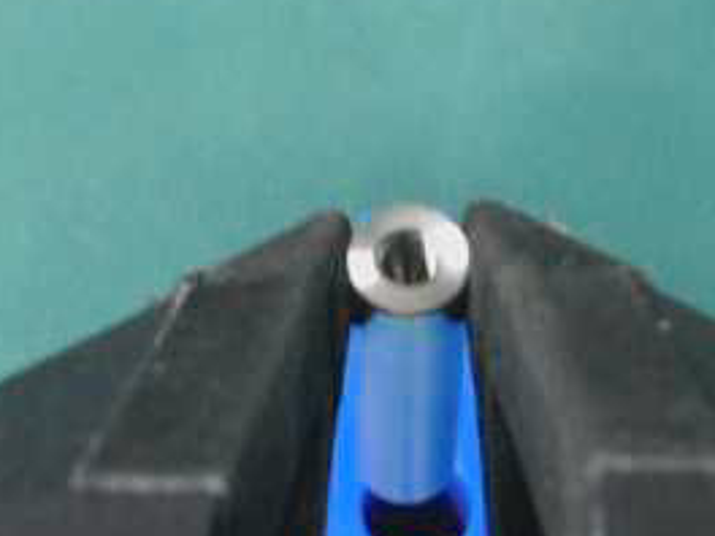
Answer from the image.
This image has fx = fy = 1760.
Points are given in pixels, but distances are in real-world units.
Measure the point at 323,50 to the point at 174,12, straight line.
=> 0.9 inches
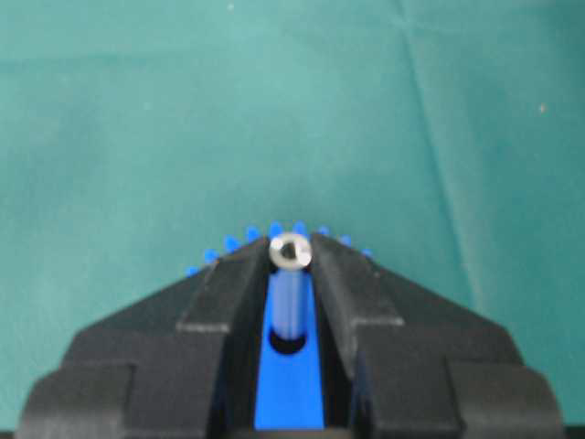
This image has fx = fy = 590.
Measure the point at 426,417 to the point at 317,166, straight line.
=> 6.8 inches
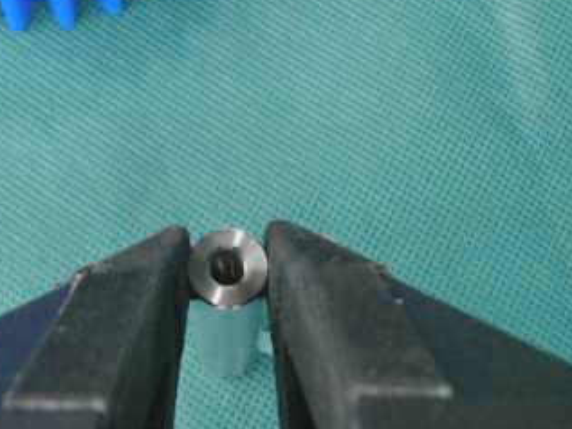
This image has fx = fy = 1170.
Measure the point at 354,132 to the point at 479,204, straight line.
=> 1.1 inches
